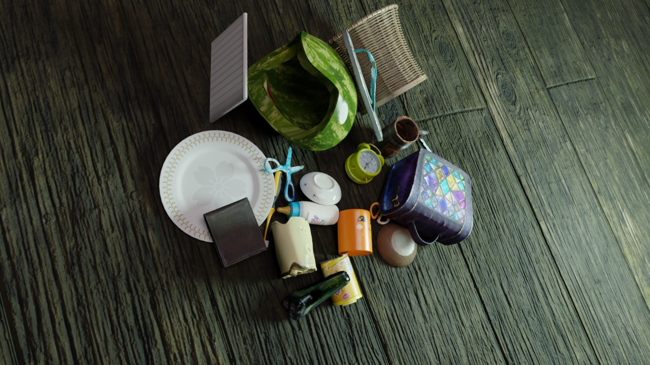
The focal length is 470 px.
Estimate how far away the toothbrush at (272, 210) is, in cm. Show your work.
Opposite edges: (279, 170), (266, 246)
Physical size across the line of sight ≈ 17.1 cm
Apparent size = √((279 - 266)² + (246 - 170)²) = 77 px
Distance = focal length · physical size / apparent size = 470 · 17.1 / 77 = 104.4 cm
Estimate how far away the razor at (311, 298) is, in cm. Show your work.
Opposite edges: (287, 313), (346, 272)
Physical size across the line of sight ≈ 15.2 cm
Apparent size = √((346 - 287)² + (313 - 272)²) = 72 px
Distance = focal length · physical size / apparent size = 470 · 15.2 / 72 = 99.2 cm
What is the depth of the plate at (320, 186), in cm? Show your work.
Opposite edges: (300, 188), (340, 188)
Physical size across the line of sight ≈ 9.4 cm
Apparent size = 340 - 300 = 40 px
Distance = focal length · physical size / apparent size = 470 · 9.4 / 40 = 110.5 cm
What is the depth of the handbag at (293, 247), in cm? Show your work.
Opposite edges: (290, 217), (301, 274)
Physical size across the line of sight ≈ 12.3 cm
Apparent size = √((301 - 290)² + (274 - 217)²) = 58 px
Distance = focal length · physical size / apparent size = 470 · 12.3 / 58 = 99.7 cm
